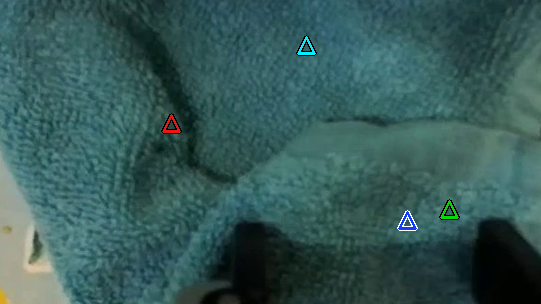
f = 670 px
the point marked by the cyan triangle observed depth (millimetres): 180
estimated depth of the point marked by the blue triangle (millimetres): 160
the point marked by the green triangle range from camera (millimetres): 160
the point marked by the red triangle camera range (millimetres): 178
